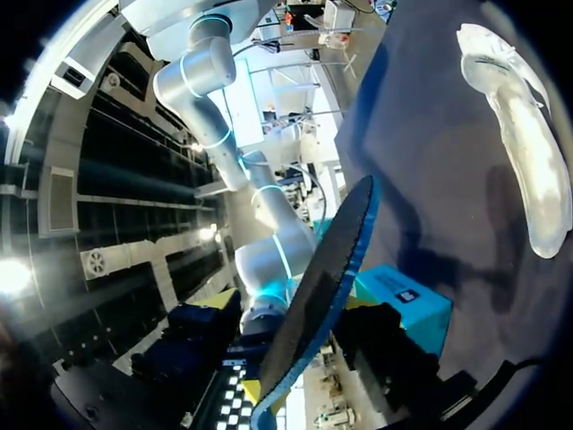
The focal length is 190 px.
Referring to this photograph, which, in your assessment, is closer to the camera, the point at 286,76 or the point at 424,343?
the point at 424,343

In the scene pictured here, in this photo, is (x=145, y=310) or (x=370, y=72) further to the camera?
(x=145, y=310)

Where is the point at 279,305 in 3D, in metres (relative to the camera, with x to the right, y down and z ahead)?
(-0.009, 0.159, 0.324)

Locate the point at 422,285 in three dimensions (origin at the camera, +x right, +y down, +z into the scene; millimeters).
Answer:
(371, 178, 390)

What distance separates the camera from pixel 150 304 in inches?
155.76

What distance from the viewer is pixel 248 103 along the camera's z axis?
5.507ft

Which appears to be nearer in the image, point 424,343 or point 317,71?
point 424,343

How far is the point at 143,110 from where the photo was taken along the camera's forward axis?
3.27m

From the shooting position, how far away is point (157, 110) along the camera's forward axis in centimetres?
392.0

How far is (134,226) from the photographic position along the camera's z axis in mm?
3741

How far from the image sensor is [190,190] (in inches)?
240.06

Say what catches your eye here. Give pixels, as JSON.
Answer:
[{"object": "insole", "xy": [327, 277]}]

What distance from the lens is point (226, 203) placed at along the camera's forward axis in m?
7.32

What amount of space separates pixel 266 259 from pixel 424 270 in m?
0.41

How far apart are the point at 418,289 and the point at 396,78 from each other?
53.5 centimetres

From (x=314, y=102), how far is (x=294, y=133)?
2.752 ft

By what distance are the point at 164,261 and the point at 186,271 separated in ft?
3.70

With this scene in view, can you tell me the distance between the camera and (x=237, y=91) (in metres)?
1.62
